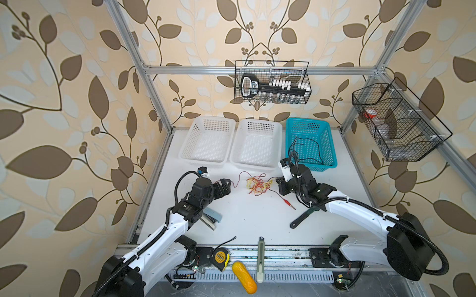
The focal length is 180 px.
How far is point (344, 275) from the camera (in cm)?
71.8
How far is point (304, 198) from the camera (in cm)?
62.9
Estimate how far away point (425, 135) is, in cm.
66.3
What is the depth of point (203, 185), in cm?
62.5
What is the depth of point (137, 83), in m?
0.940
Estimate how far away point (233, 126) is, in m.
1.111
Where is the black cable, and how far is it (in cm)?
(291, 147), 111.2 cm
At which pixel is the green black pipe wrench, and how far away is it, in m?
(293, 224), 0.834 m
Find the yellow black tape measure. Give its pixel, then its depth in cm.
(220, 257), 72.5 cm
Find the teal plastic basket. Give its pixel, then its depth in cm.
(314, 138), 116.6 cm
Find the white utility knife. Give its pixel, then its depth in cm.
(261, 270), 70.9 cm
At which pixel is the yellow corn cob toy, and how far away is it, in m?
(239, 270), 0.691 m
